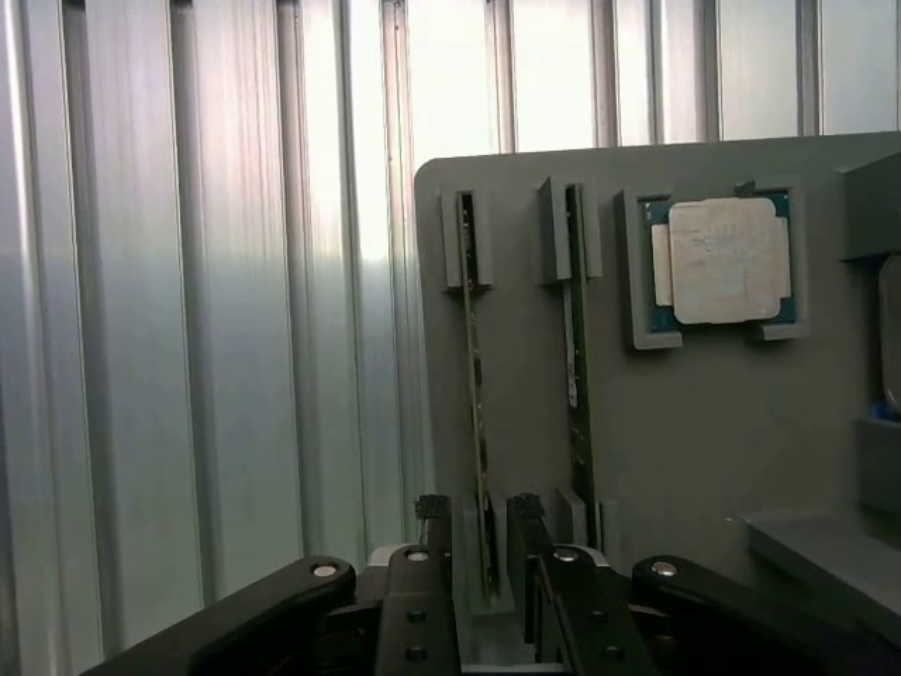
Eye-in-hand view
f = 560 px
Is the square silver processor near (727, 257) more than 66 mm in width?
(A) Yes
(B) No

B

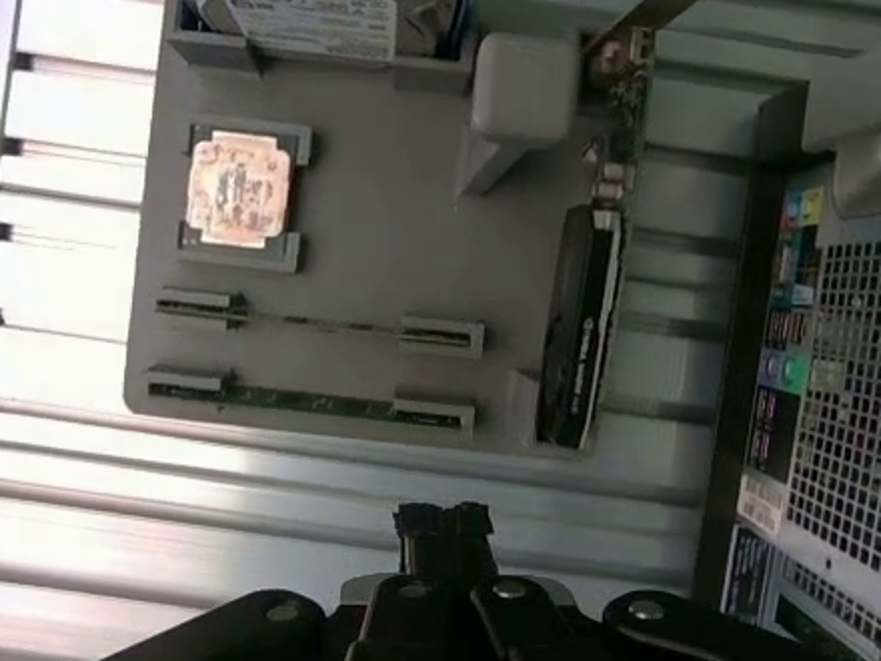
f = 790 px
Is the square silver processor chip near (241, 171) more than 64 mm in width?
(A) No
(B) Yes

A

